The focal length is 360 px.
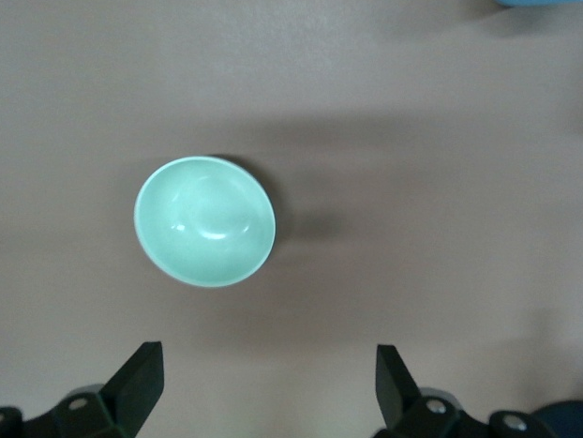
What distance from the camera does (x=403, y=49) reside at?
33.5cm

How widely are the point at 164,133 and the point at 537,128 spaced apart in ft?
1.236

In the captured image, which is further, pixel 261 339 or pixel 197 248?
pixel 261 339

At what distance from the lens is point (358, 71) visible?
1.125ft

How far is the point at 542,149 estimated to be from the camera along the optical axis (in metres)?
0.365

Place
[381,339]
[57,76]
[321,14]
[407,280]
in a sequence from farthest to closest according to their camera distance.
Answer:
1. [381,339]
2. [407,280]
3. [57,76]
4. [321,14]

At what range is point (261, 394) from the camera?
0.497 m

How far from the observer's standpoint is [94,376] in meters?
0.492

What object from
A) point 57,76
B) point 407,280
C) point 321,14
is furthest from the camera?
point 407,280

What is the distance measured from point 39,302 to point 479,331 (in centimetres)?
55.0

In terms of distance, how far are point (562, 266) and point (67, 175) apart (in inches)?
22.26

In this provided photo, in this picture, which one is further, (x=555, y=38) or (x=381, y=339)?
(x=381, y=339)

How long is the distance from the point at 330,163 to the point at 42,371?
474mm

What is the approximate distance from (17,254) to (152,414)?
0.282 meters

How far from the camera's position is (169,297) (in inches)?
17.47

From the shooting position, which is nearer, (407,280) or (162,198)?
(162,198)

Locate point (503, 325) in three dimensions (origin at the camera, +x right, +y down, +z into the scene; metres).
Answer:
(0.266, 0.134, 0.447)

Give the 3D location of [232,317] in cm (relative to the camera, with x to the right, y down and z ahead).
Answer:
(-7.3, 12.2, 45.2)

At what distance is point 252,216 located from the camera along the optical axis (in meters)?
0.386

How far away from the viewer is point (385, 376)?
0.423ft

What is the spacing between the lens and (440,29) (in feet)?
1.075

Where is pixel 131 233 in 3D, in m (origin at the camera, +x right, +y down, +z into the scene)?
(-0.182, 0.016, 0.414)

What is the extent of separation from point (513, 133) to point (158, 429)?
0.597 m
